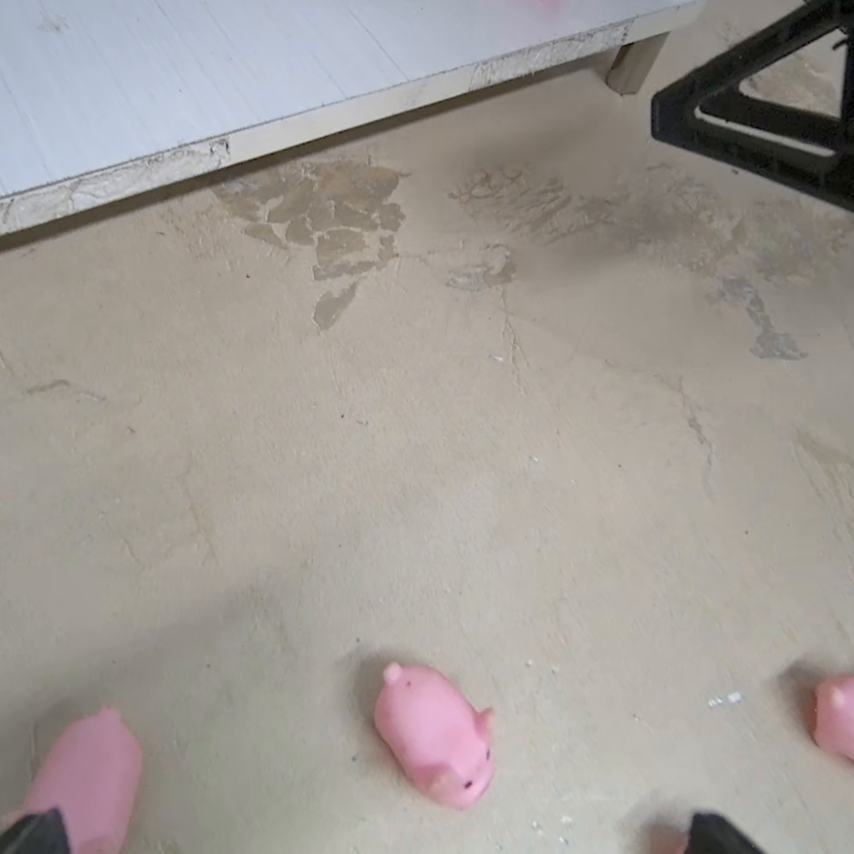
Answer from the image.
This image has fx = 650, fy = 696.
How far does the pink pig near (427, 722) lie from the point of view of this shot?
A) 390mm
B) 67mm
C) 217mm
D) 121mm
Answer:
C) 217mm
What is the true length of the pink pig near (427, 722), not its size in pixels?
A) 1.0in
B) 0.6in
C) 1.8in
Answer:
C) 1.8in
